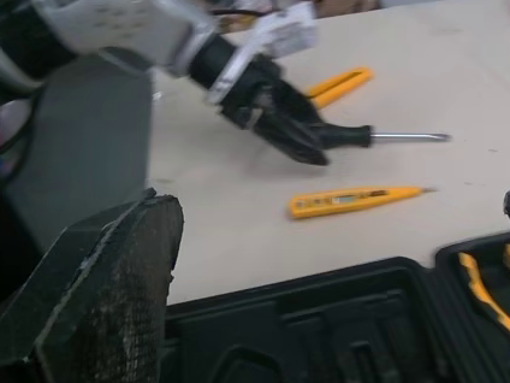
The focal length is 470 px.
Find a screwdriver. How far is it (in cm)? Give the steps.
Location: (365, 196)
Edges: (288, 208), (435, 189)
Apparent span = sqrt((435 - 288)**2 + (208 - 189)**2) = 148 px
Real span ~ 12.5 cm
Depth = focal length * real span / apparent span = 470 * 12.5 / 148 = 39.7 cm
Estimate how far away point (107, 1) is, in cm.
32.2
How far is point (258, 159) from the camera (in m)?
0.447
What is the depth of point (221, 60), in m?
0.378
